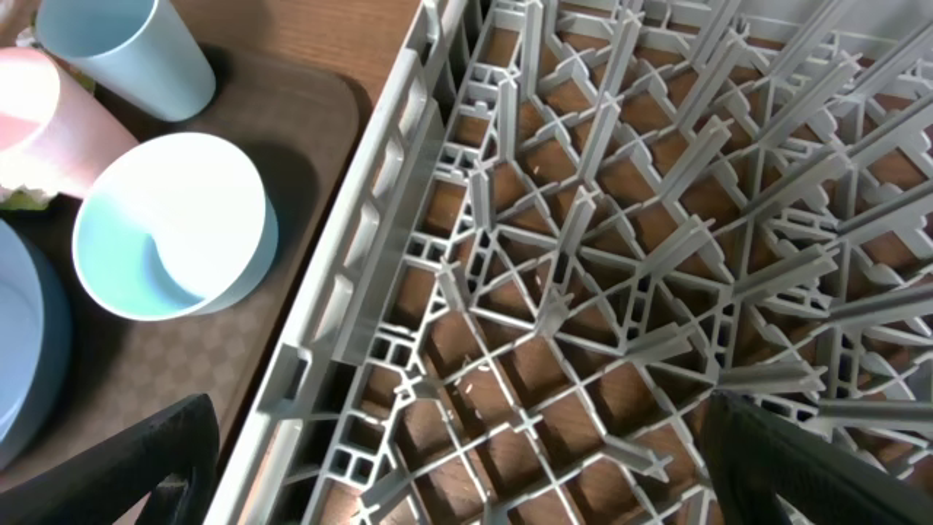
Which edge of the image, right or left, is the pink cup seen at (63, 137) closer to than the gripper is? Left.
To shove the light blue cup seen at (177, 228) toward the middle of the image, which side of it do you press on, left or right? Left.
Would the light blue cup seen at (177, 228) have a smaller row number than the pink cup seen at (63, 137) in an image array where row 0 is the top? No.
